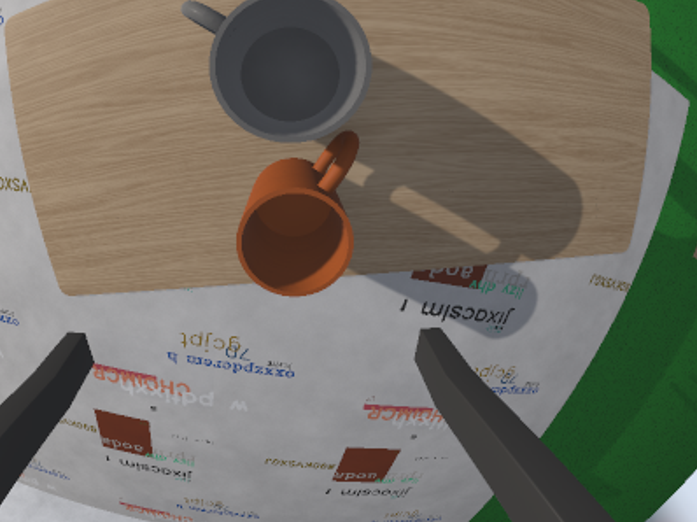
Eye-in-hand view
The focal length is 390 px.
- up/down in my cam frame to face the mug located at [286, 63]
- up
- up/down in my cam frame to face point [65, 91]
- up
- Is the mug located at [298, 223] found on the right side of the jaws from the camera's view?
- yes
